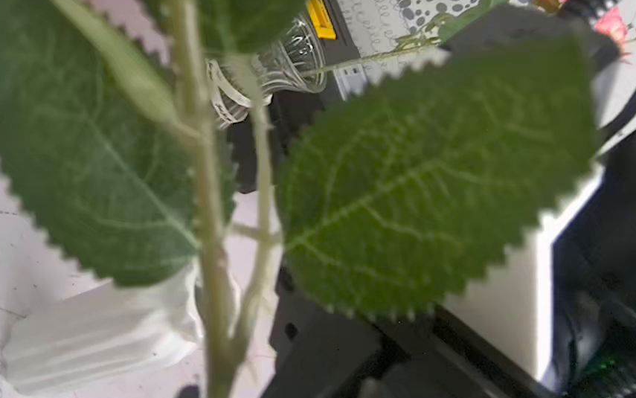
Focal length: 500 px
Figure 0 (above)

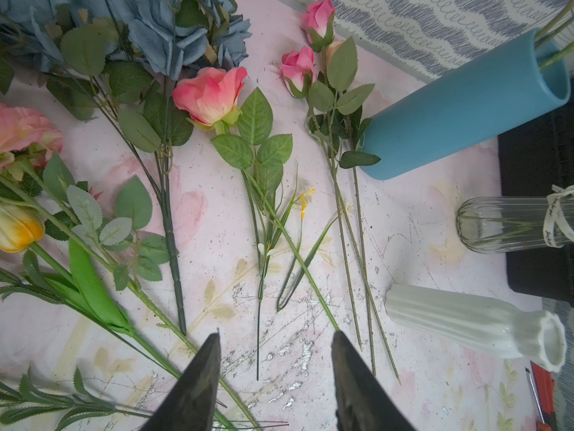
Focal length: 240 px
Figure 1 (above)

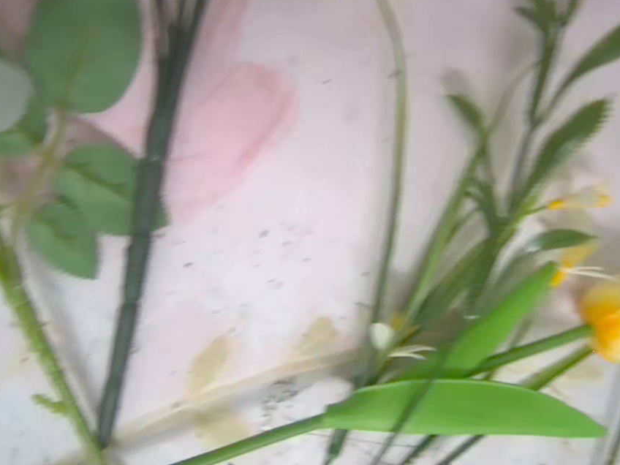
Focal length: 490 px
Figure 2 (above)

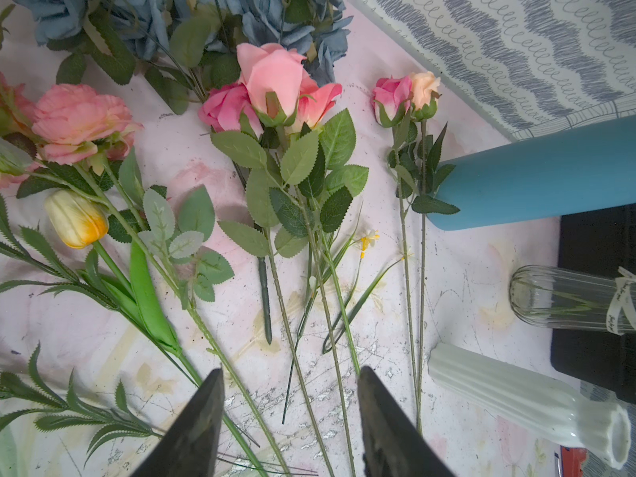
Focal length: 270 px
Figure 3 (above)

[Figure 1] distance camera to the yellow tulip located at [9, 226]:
19 cm.
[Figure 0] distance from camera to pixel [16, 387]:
36 cm.
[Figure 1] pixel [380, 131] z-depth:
34 cm.
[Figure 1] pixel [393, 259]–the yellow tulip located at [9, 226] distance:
47 cm.
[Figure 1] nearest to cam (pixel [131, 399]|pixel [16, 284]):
Pixel [16, 284].
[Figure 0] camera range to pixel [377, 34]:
77 cm.
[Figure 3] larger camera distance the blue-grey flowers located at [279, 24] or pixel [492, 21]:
Pixel [492, 21].
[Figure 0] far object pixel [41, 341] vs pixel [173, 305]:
Pixel [41, 341].
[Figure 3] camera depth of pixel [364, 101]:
37 cm.
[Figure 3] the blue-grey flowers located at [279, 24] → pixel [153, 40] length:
12 cm.
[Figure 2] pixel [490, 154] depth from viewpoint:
20 cm.
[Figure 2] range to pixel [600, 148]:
21 cm.
